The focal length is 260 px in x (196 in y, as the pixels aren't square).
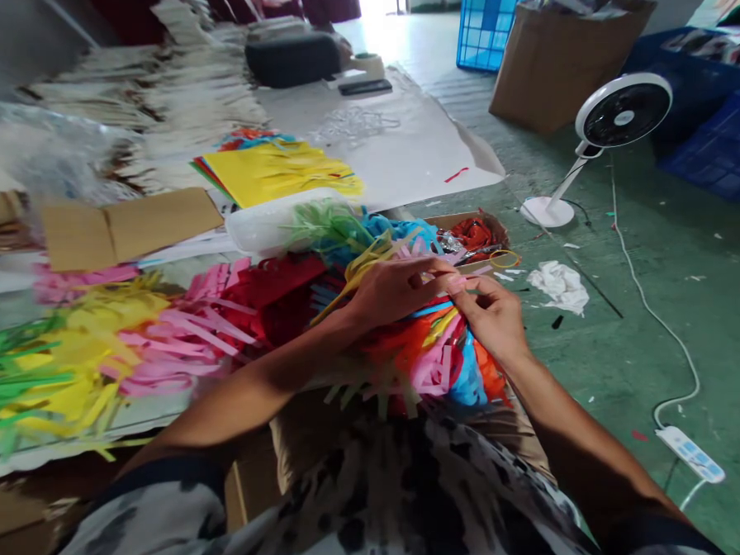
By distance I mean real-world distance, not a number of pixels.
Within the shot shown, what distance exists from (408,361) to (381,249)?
204mm

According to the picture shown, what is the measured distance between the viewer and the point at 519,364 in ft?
0.865

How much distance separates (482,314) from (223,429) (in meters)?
0.286

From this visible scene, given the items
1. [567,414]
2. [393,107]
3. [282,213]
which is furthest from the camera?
[393,107]

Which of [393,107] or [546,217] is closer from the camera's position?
[393,107]

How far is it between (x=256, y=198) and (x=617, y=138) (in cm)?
124.3

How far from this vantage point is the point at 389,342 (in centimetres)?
30.8

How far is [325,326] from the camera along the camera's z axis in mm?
272

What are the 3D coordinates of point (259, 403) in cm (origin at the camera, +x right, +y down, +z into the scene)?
(-10.2, 15.8, 26.8)

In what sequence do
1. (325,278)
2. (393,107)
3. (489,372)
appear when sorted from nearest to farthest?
1. (489,372)
2. (325,278)
3. (393,107)

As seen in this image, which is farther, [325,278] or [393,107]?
[393,107]

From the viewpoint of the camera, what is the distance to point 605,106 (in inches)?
28.13

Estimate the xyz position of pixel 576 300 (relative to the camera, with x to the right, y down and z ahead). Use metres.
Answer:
(0.291, 0.043, 0.323)

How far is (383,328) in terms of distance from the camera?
1.013 ft

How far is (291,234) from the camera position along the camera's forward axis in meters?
0.428

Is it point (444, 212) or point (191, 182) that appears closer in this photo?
point (191, 182)

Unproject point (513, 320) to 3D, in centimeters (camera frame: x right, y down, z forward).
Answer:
(16.3, 6.4, 27.2)

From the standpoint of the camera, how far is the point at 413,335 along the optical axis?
1.017 feet

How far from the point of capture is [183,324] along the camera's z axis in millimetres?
381

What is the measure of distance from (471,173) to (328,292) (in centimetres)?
43.1

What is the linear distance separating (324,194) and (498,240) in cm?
86.1

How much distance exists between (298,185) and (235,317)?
342 millimetres

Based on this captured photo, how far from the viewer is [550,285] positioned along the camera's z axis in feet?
1.096
